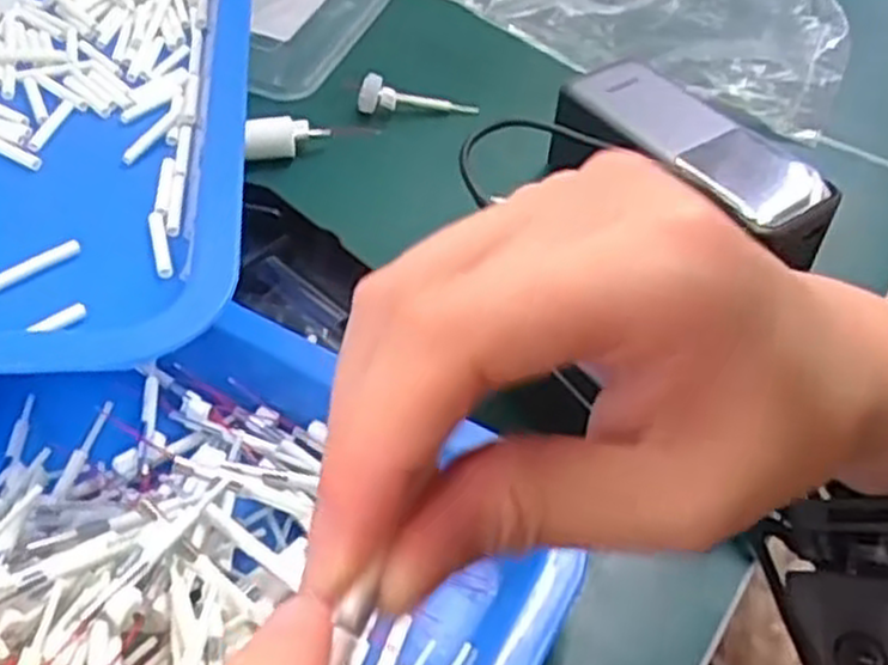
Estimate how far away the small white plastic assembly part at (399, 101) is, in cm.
50.5
